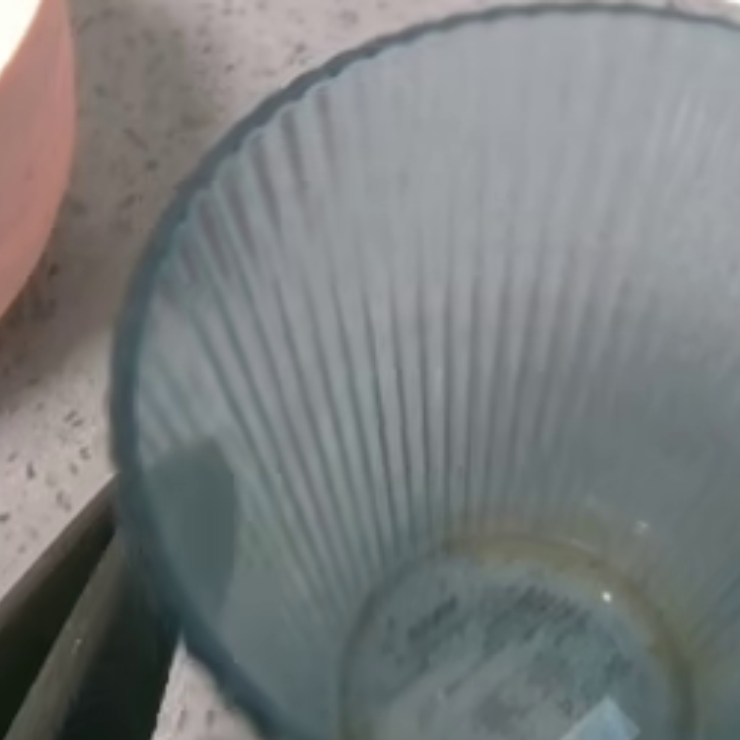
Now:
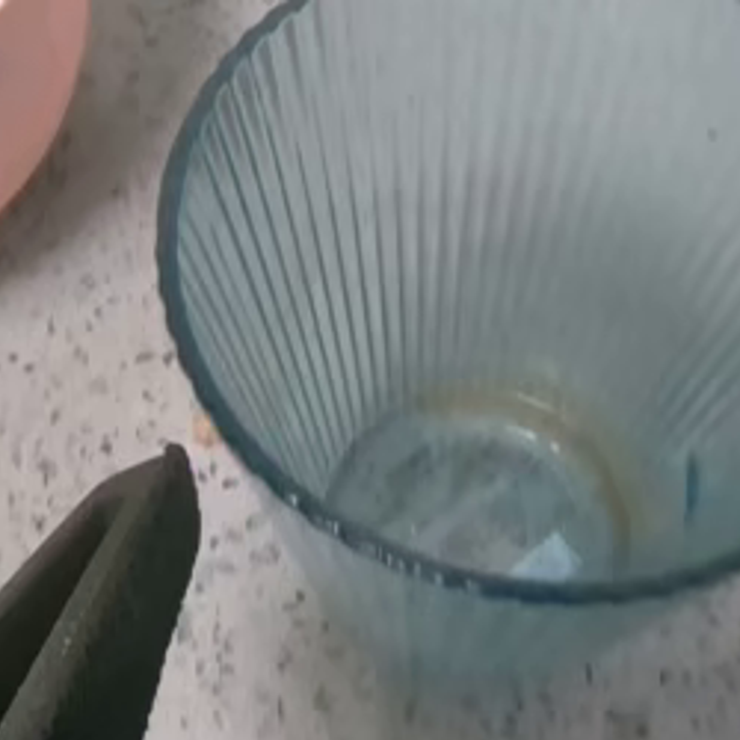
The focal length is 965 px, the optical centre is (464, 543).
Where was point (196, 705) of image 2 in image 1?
out of view
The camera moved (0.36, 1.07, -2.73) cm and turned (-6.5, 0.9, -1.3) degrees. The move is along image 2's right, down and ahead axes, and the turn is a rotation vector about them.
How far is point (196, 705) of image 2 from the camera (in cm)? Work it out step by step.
Match in image 1: out of view, so can't triangulate
Depth: about 19.1 cm
